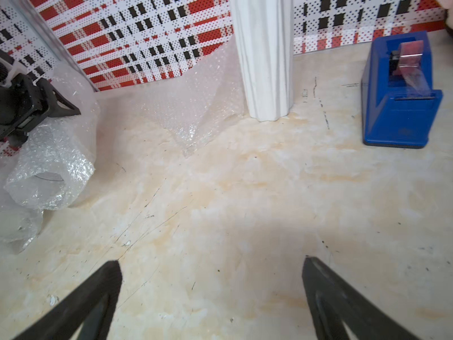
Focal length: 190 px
Operator: Depth of the bubble wrap at pixel column 61, row 149 from the viewer? Use a full sentence.
Robot: The range from the camera to the bubble wrap at pixel column 61, row 149 is 32 cm.
Operator: Say whether the arm needs to shift left or right to align with the bubble wrap at pixel column 61, row 149. Use a full sentence.
Robot: The bubble wrap at pixel column 61, row 149 lies to the gripper's left.
